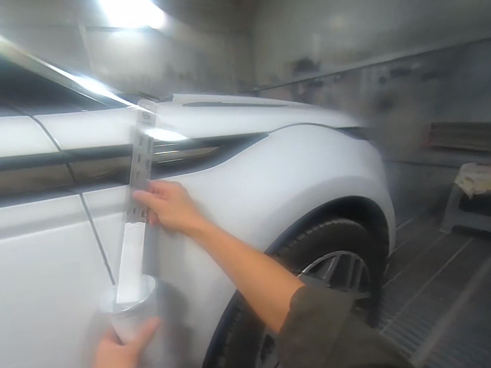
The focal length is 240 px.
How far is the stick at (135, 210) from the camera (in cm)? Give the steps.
Edge pixels: (149, 100), (128, 303)
True size ≈ 35.3 cm
Apparent size = √((149 − 128)² + (303 − 100)²) = 204 px
Distance from the camera = focal length × true size / apparent size = 240 × 35.3 / 204 = 41.5 cm
